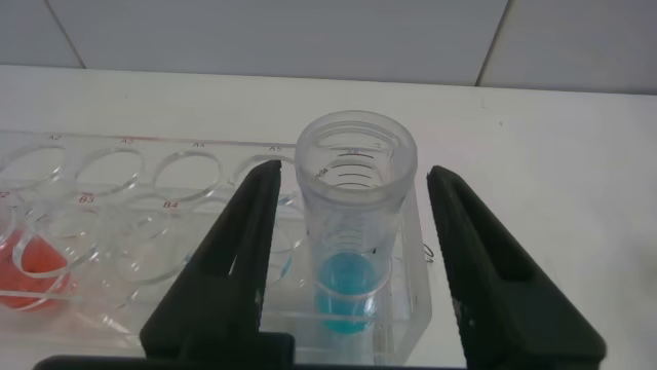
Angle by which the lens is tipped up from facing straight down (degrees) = 42
